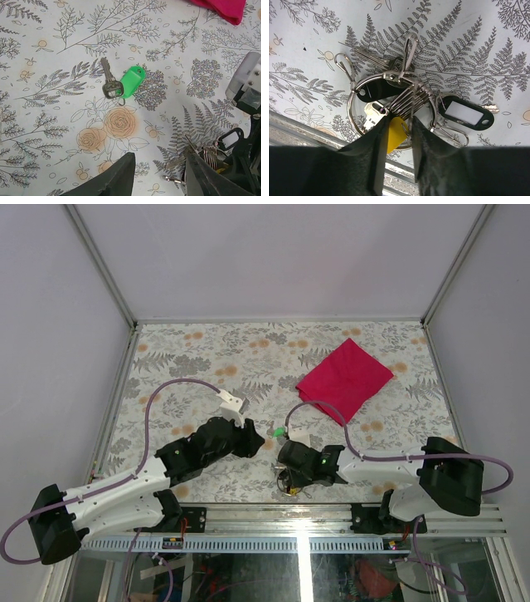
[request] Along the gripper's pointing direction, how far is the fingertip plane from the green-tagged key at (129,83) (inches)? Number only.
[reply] 5.8
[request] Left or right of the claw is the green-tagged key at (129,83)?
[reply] left
